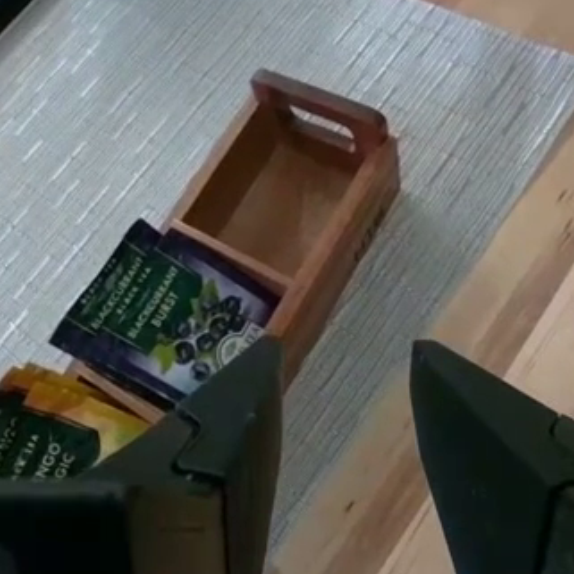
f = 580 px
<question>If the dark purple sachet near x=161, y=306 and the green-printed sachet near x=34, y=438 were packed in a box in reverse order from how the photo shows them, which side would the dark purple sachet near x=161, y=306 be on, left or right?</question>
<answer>left</answer>
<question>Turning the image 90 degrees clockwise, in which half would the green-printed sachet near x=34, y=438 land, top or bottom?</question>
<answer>top</answer>
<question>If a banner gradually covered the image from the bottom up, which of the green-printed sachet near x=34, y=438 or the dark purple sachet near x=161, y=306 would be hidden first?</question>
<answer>the green-printed sachet</answer>
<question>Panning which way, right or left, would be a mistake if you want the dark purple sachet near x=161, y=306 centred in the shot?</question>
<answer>right</answer>
